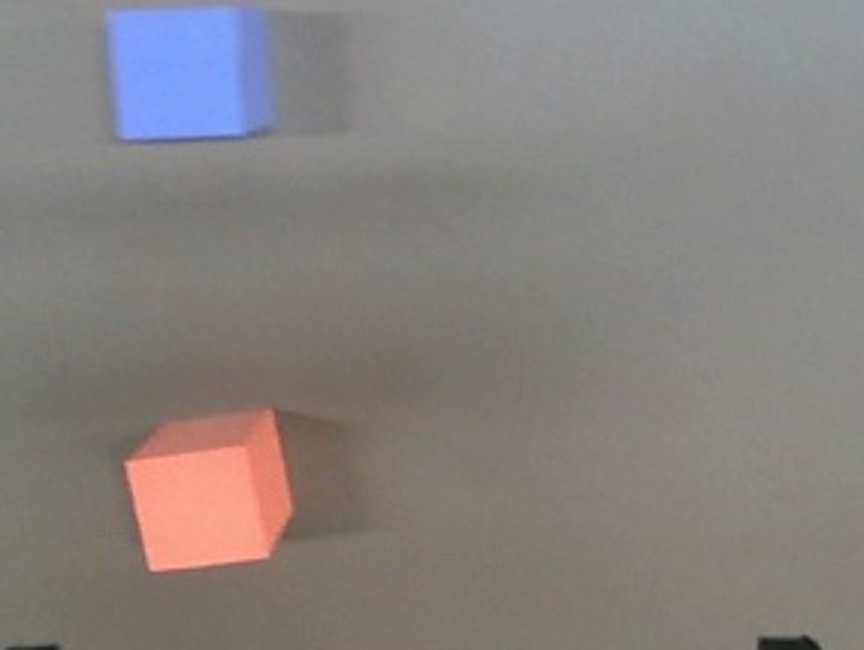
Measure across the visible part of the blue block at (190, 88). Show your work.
True size ≈ 6.0 cm
Endpoints: (187, 7), (193, 136)
Apparent size = √((193 - 187)² + (136 - 7)²) = 129 px
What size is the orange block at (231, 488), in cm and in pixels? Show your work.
True size ≈ 7.8 cm
Endpoints: (134, 503), (286, 480)
Apparent size = √((286 - 134)² + (503 - 480)²) = 154 px
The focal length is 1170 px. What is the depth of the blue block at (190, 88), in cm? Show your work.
Distance from the camera = focal length · true size / apparent size = 1170 · 6.0 / 129 = 54.4 cm
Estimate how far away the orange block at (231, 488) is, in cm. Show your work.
Distance from the camera = focal length · true size / apparent size = 1170 · 7.8 / 154 = 59.3 cm
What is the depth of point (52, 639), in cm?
66.9
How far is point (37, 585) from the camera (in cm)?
66.4
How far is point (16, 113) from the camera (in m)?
0.615
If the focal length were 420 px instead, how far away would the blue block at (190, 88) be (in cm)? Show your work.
Distance from the camera = focal length · true size / apparent size = 420 · 6.0 / 129 = 19.5 cm
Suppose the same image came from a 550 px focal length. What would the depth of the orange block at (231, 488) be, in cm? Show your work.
Distance from the camera = focal length · true size / apparent size = 550 · 7.8 / 154 = 27.9 cm
